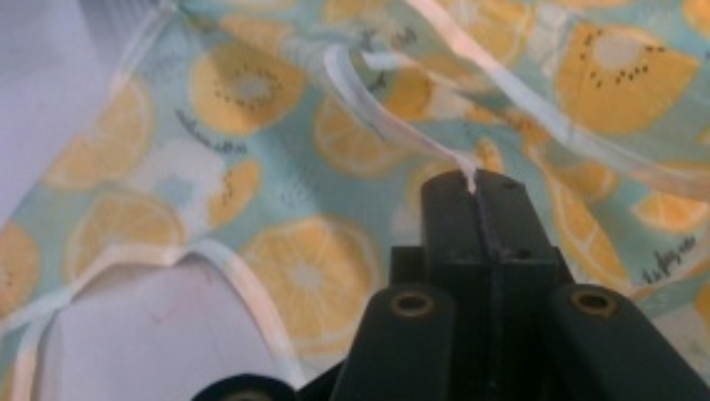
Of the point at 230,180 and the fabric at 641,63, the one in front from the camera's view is the fabric at 641,63.
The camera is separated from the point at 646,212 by one hundred sixty-nine millimetres.
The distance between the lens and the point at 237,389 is sixty-four millimetres.
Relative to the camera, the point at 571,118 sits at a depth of one hundred eighty-one millimetres.
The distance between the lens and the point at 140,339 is two hundred millimetres.
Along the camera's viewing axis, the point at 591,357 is sixty-one millimetres out.
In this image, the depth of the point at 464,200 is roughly one hundred eleven millimetres.
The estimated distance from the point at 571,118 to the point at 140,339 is one hundred seventy millimetres.
